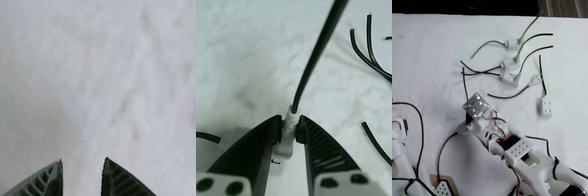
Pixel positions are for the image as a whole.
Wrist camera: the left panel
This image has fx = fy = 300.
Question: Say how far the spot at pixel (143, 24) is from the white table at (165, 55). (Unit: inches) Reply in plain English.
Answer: Measured in 3D, the distance from the spot at pixel (143, 24) to the white table at (165, 55) is 0.9 inches.

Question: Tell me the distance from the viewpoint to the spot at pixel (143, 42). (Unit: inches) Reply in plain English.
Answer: The distance from the camera to the spot at pixel (143, 42) is 6.9 inches.

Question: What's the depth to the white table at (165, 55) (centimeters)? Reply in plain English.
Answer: The distance from the camera to the white table at (165, 55) is 17.4 centimeters.

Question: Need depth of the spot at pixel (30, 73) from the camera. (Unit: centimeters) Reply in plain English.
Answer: The estimated depth of the spot at pixel (30, 73) from the camera is 18.0 centimeters.

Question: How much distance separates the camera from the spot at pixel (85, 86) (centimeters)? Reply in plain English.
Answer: From the lens, the spot at pixel (85, 86) is about 17.5 centimeters away.

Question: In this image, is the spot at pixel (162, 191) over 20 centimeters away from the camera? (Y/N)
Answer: N

